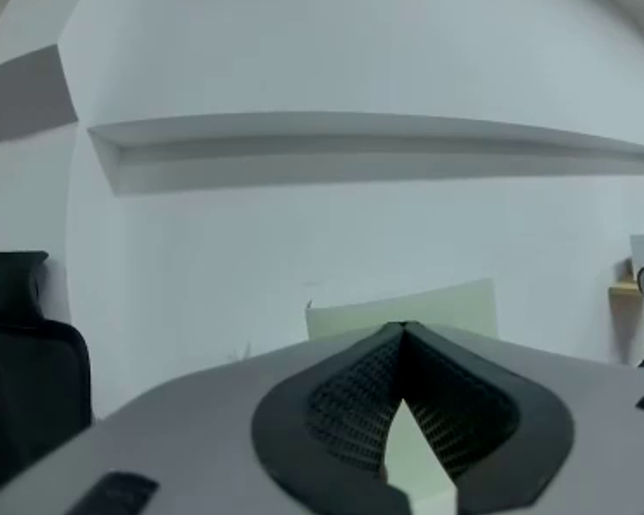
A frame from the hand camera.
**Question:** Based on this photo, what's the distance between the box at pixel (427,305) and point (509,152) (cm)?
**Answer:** Approx. 90.0 centimeters.

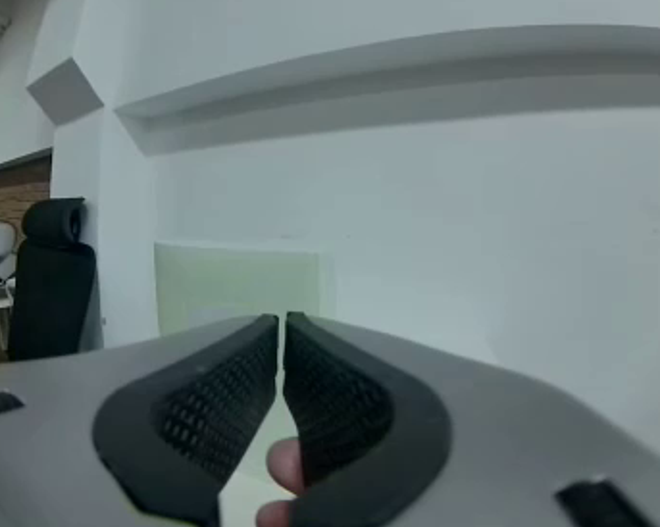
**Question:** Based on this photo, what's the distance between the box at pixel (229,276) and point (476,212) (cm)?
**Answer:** Approx. 60.6 centimeters.

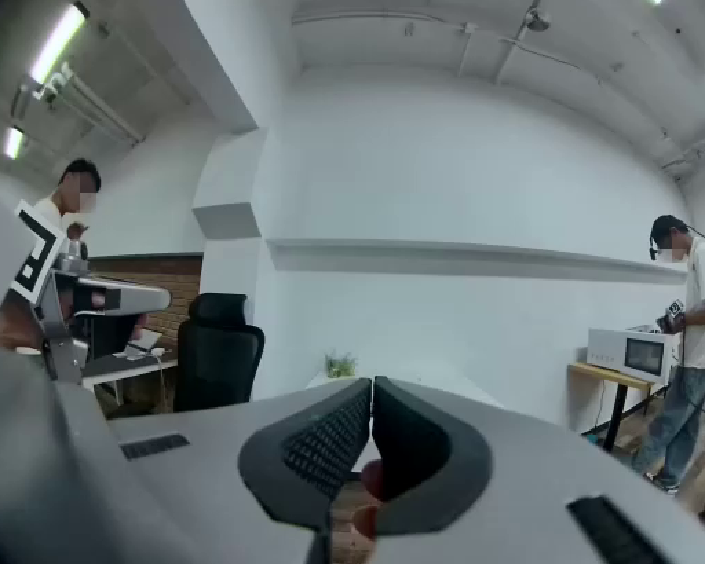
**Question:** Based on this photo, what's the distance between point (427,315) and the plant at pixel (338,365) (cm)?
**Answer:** Approx. 56.4 centimeters.

